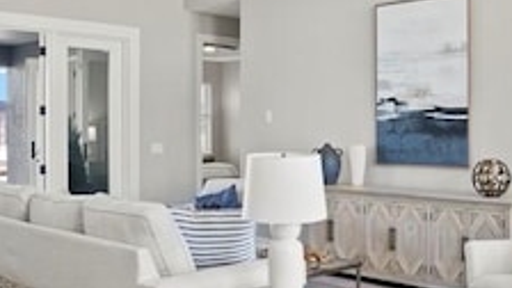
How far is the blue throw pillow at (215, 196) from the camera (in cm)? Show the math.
Edge pixels: (195, 198), (241, 196)
Real size ≈ 30.9 cm
Apparent size = sqrt((241 - 195)^2 + (198 - 196)^2) = 46 px
Focal length ≈ 700 px
Depth = focal length * real size / apparent size = 700 * 30.9 / 46 = 470.2 cm
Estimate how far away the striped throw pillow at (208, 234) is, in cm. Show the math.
Edge pixels: (179, 231), (256, 232)
Real size ≈ 35.4 cm
Apparent size = sqrt((256 - 179)^2 + (232 - 231)^2) = 77 px
Depth = focal length * real size / apparent size = 700 * 35.4 / 77 = 321.8 cm
